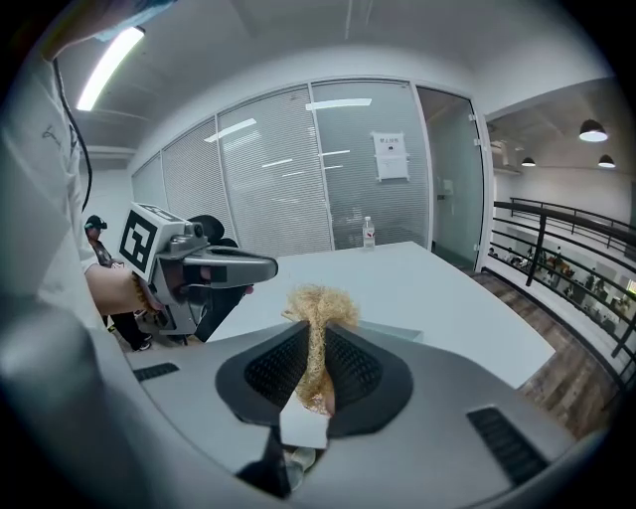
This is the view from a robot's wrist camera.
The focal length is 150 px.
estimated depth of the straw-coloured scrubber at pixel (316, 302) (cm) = 11
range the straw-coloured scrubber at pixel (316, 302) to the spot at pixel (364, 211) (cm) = 140
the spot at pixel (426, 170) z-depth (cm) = 119
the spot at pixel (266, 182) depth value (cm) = 134
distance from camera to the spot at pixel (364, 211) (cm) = 138
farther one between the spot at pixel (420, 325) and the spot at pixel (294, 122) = spot at pixel (294, 122)
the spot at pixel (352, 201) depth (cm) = 136
